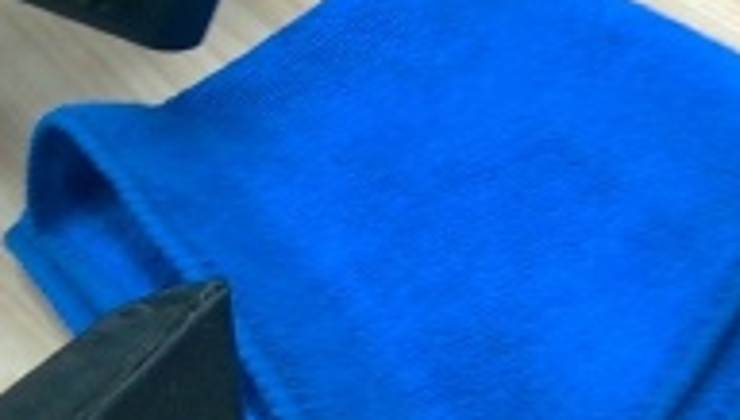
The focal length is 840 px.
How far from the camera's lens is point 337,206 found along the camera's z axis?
0.193 meters

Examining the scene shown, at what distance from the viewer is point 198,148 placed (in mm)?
205

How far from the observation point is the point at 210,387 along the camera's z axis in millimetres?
90

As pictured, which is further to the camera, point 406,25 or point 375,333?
point 406,25

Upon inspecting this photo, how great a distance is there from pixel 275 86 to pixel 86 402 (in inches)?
5.98

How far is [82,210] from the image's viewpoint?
203 mm

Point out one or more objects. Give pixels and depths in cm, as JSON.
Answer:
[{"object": "cloth", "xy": [502, 275], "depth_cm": 17.2}]

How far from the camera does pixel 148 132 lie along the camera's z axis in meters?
0.201

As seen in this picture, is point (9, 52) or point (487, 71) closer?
point (487, 71)

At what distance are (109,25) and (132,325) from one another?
123 mm

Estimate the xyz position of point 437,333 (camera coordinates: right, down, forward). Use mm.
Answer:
(14, 25, 167)

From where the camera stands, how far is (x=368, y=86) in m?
0.215

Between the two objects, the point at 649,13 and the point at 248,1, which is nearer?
the point at 649,13

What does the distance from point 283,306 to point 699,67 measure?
10.3 cm

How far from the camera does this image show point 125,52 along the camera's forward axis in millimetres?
277

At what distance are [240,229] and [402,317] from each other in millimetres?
41

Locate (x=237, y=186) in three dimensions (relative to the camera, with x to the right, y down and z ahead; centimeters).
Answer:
(-2.8, -0.5, 19.8)

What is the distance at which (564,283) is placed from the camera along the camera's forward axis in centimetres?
16.6
